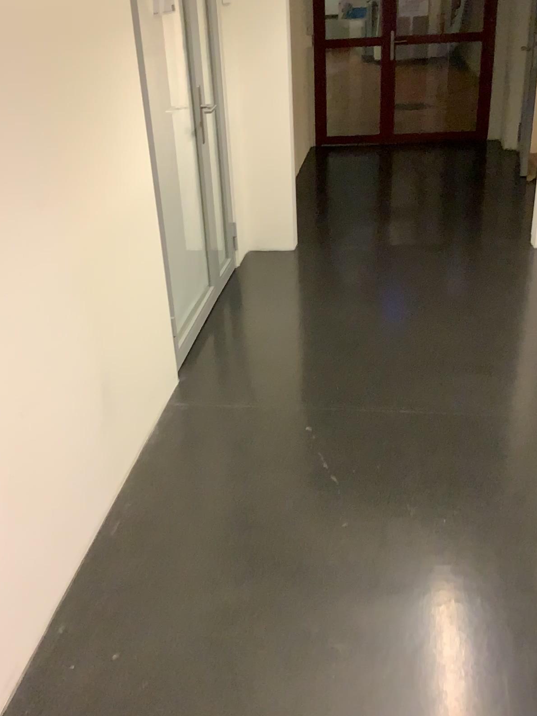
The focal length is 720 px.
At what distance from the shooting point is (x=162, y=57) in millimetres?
3119

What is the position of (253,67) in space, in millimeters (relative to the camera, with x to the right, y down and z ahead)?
(-88, -1717, 4177)

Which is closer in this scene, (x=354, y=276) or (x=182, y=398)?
(x=182, y=398)

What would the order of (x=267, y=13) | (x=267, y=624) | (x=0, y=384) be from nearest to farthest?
(x=0, y=384) < (x=267, y=624) < (x=267, y=13)

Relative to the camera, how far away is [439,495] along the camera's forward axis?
95.2 inches

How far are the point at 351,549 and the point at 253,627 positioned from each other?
0.41 m

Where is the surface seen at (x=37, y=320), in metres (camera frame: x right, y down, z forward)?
(-0.61, -0.10, 1.90)

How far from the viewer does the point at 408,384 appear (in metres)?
3.09

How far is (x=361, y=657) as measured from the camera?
1864 mm

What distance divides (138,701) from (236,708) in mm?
242

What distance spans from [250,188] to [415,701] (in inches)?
133

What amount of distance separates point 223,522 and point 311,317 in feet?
5.35

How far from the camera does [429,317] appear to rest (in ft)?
12.1

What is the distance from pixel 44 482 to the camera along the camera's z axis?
6.49ft

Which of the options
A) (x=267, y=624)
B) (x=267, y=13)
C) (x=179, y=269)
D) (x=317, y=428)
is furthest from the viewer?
(x=267, y=13)

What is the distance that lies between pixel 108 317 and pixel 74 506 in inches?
25.0

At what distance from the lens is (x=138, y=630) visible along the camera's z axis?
6.48ft

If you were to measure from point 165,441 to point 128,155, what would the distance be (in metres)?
1.08

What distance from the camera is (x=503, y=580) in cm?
207

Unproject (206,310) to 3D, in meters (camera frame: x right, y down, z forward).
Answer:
(-0.34, -0.26, 3.87)

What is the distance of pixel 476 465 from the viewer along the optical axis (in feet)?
8.39

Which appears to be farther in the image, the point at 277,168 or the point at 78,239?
the point at 277,168
